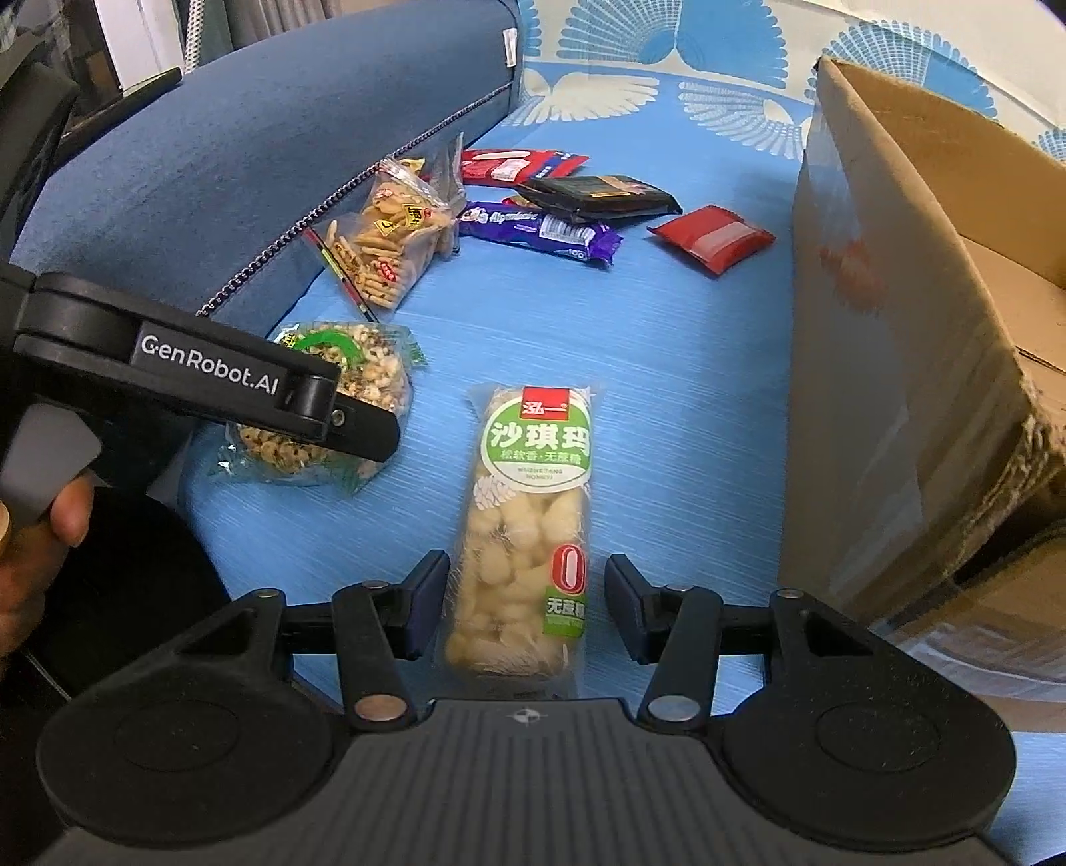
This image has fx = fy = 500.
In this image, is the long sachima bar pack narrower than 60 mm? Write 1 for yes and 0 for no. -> 1
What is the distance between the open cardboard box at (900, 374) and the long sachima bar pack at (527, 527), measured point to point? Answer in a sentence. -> A string stretched from the open cardboard box to the long sachima bar pack would measure 104 mm.
